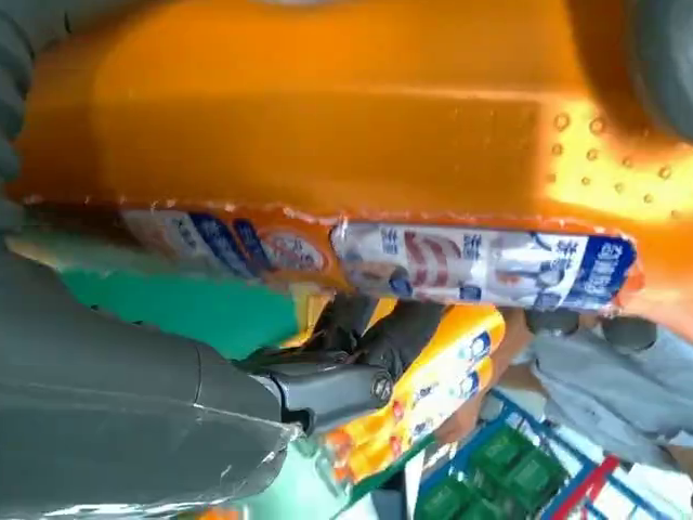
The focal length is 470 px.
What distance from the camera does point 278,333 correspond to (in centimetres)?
46.9

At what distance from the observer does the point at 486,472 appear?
9.431 feet

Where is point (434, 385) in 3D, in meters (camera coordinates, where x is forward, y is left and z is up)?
(0.599, -0.113, -0.160)

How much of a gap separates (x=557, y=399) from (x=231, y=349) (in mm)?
735

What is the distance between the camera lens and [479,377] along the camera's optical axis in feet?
2.226

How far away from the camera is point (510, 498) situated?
8.971 feet

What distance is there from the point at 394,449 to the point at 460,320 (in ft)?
0.632

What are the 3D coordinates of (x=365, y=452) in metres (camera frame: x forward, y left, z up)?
(0.589, -0.024, -0.243)

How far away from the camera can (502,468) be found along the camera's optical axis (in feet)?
9.500

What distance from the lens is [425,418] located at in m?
0.633

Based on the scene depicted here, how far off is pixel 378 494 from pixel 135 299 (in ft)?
2.217

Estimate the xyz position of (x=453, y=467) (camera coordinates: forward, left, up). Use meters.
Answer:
(2.906, -0.664, -1.295)

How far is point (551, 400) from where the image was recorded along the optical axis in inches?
37.28

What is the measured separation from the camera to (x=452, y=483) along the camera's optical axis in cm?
281.7

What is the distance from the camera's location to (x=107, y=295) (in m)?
0.332
